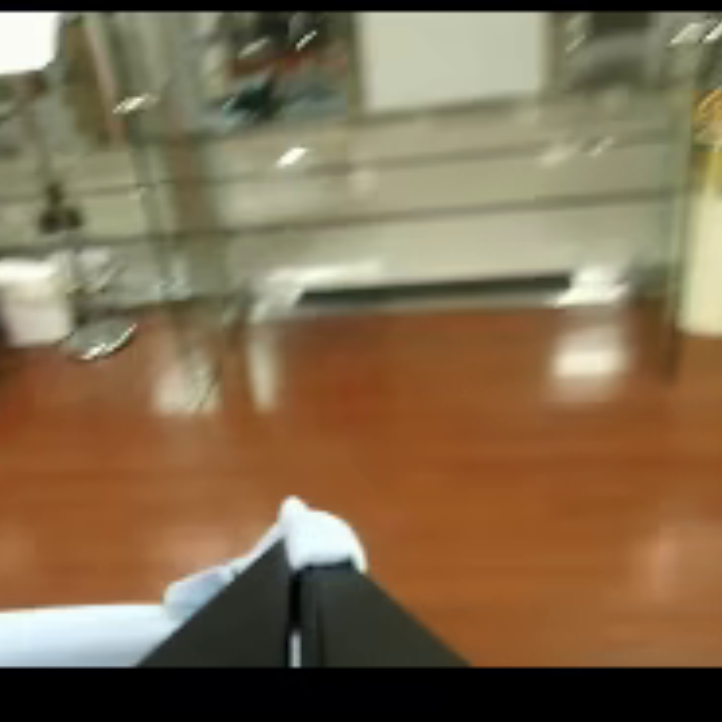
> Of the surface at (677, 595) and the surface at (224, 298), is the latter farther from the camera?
yes
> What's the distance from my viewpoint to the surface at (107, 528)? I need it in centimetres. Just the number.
101.8
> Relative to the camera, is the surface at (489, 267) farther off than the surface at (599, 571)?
yes
